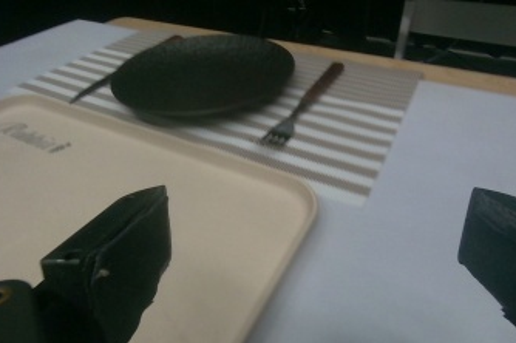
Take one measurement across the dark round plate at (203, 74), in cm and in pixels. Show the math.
Real span ≈ 20.2 cm
Edge pixels: (115, 75), (291, 75)
Span in pixels = 291 − 115 = 176 px
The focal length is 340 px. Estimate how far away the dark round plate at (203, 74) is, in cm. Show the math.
Distance from the camera = focal length × real span ÷ span in pixels = 340 × 20.2 ÷ 176 = 39.0 cm
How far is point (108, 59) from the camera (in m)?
0.472
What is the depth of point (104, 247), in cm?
6.3
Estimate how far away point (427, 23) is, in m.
1.534
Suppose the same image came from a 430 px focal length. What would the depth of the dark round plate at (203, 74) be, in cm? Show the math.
Distance from the camera = focal length × real span ÷ span in pixels = 430 × 20.2 ÷ 176 = 49.4 cm
